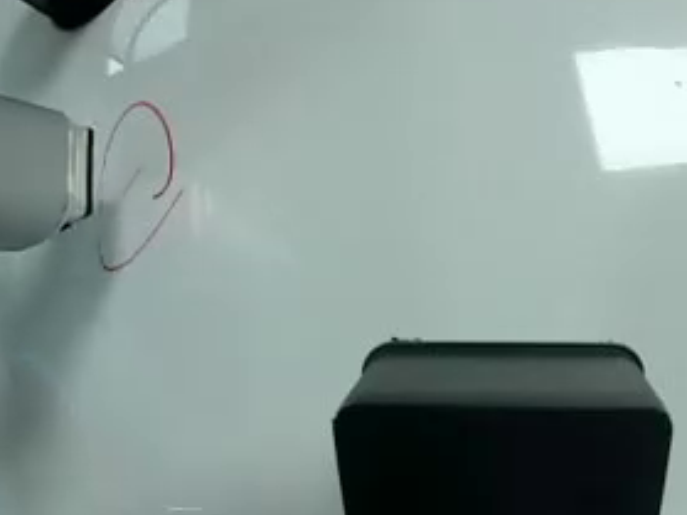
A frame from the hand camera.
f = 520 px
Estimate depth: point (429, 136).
19.0 centimetres
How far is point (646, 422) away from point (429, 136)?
14.7 centimetres
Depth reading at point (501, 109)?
18.4 centimetres
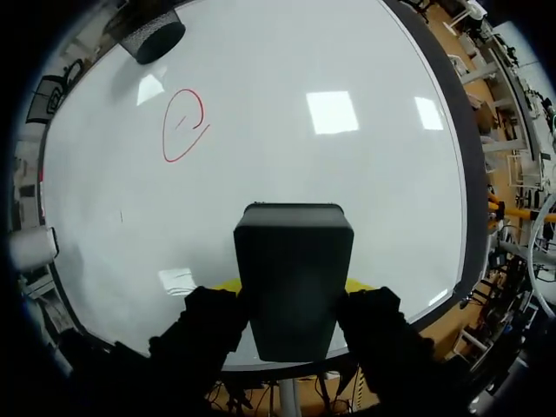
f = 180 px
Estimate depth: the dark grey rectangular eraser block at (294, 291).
7.9 centimetres
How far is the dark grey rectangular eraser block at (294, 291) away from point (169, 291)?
16.6 centimetres
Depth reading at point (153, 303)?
15.7 centimetres
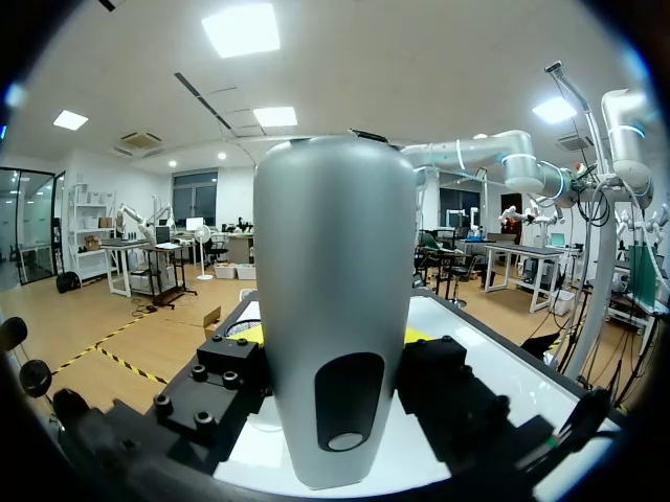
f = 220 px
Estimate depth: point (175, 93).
163.4 centimetres
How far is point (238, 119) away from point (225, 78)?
114.2 centimetres
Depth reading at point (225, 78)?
168.3 centimetres
